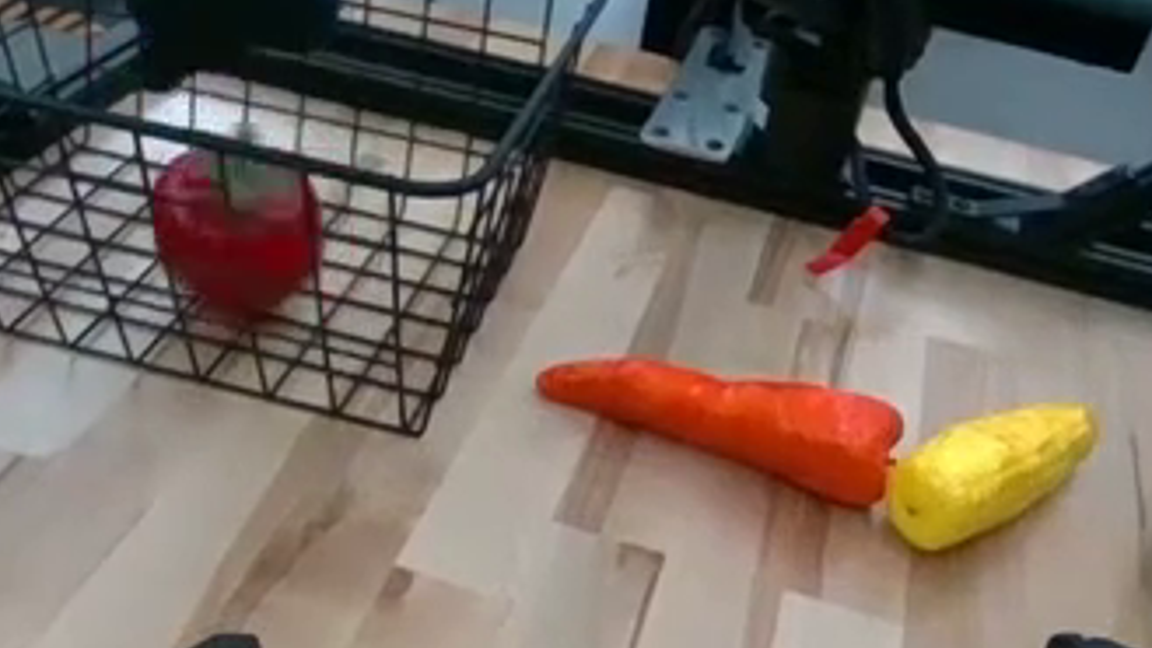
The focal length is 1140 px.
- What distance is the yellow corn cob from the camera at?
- It's about 0.422 m away.
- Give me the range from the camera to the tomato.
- Roughly 0.445 m from the viewpoint.
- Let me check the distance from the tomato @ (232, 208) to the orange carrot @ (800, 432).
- Roughly 0.237 m in a straight line.
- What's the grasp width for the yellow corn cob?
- The yellow corn cob: about 0.040 m.
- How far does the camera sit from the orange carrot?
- About 0.432 m from the camera.
